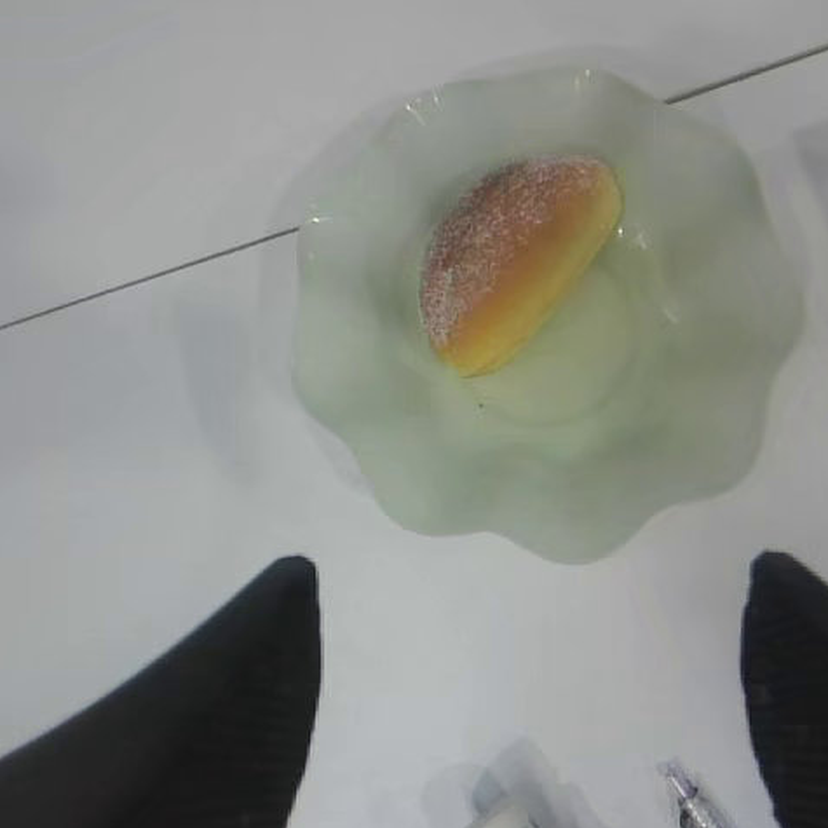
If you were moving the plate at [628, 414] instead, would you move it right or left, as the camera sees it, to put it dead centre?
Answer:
left
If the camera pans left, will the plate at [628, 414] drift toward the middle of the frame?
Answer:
no
